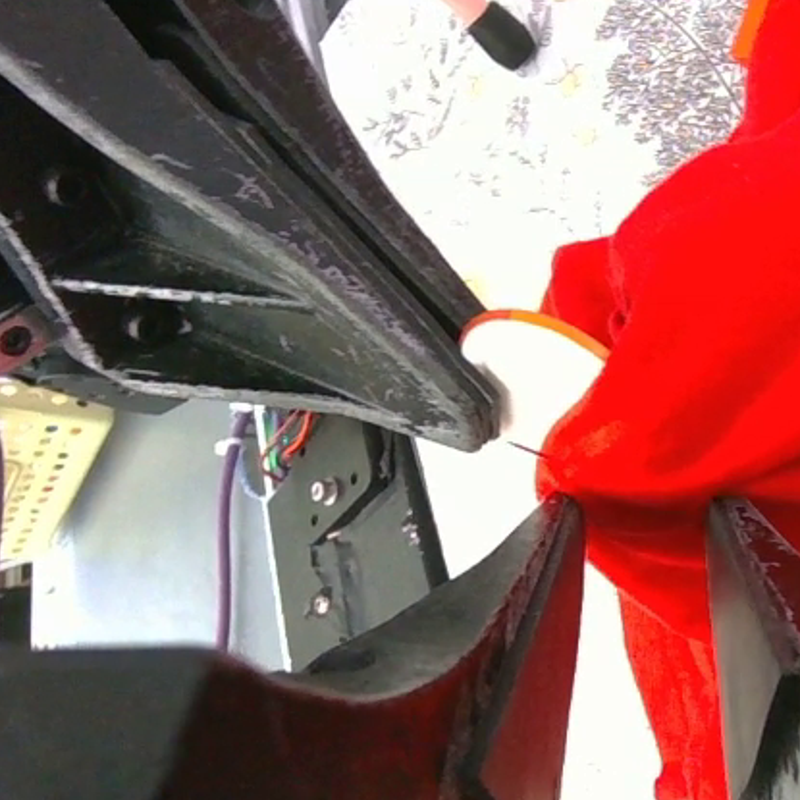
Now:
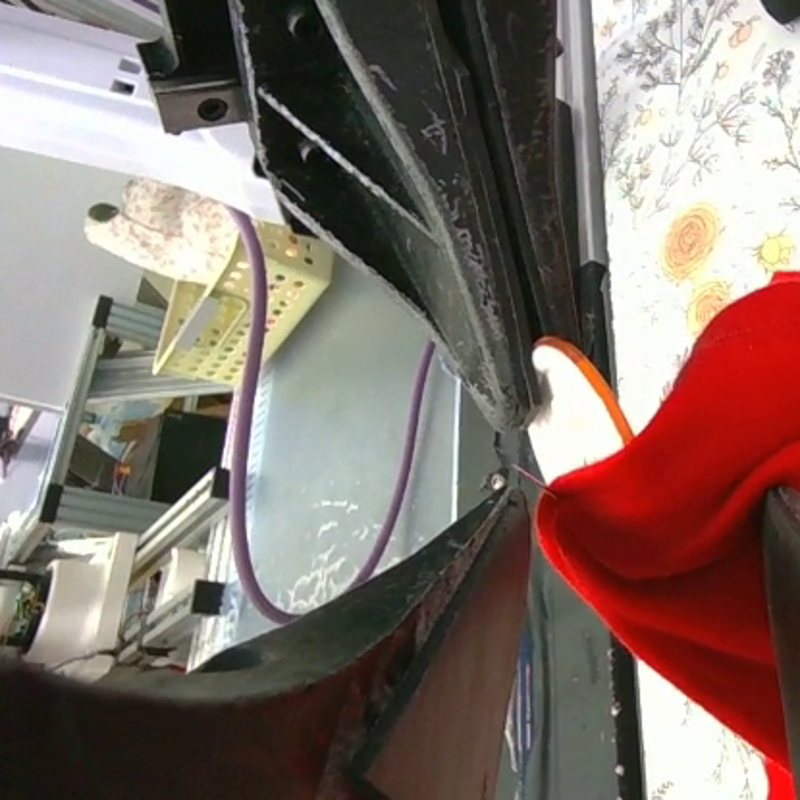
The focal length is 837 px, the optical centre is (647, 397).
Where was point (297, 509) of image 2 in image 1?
hidden
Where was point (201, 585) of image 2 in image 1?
hidden
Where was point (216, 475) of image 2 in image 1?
hidden
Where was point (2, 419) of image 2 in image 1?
out of view
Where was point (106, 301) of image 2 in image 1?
out of view
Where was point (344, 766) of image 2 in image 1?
on the gripper
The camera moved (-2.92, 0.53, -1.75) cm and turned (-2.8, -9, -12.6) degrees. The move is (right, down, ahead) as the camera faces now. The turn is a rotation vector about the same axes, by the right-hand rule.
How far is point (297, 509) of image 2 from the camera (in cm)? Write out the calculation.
In image 1: hidden, so can't triangulate
Depth by eye ≈ 65.7 cm
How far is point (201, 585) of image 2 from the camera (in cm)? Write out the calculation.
In image 1: hidden, so can't triangulate
Depth by eye ≈ 72.0 cm
